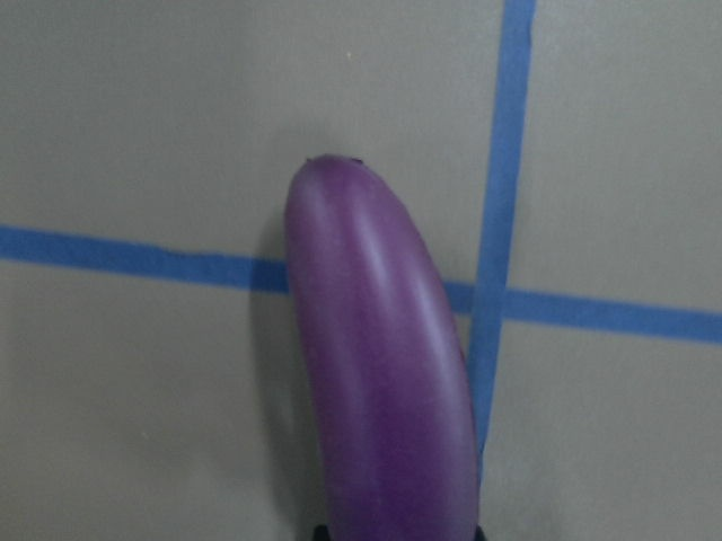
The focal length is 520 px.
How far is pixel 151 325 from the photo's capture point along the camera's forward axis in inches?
6.57

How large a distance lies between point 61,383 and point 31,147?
0.247 ft

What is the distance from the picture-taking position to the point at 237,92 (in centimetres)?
16.6

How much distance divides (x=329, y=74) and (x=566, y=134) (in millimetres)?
79

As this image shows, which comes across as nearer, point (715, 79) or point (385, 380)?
point (385, 380)

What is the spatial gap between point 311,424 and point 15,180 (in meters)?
0.121

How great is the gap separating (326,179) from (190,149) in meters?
0.056

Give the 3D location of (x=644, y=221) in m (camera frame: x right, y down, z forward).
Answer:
(0.094, -0.017, 0.174)

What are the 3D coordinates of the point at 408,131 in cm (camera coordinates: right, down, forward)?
(1.5, -4.6, 16.9)

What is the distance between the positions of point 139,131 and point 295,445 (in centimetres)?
11.2

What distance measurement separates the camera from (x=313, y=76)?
6.56 inches

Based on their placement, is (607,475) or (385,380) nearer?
(385,380)

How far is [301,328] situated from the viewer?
139mm

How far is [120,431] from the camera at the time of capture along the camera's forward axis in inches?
6.59

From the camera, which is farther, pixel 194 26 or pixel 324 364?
pixel 194 26

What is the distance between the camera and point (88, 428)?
0.167 metres

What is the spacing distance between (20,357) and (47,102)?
0.081 meters

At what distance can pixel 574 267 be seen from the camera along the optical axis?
6.80 inches

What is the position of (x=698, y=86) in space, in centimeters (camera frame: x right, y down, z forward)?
(11.2, -6.2, 17.3)

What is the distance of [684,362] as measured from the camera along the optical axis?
175mm

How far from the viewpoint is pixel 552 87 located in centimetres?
17.1
